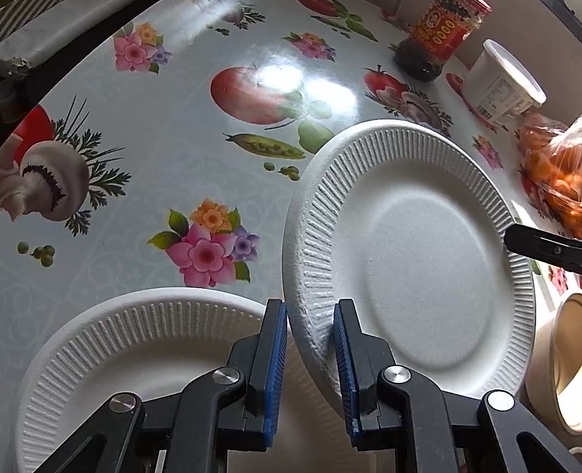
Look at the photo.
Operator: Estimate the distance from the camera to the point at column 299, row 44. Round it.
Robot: 0.31 m
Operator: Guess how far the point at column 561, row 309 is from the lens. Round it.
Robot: 0.22 m
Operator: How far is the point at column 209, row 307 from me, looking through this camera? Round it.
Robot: 0.15 m
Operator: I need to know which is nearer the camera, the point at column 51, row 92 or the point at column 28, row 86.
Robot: the point at column 51, row 92
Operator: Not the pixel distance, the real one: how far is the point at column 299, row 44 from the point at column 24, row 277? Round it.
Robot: 0.32 m
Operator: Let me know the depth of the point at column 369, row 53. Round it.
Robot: 0.36 m
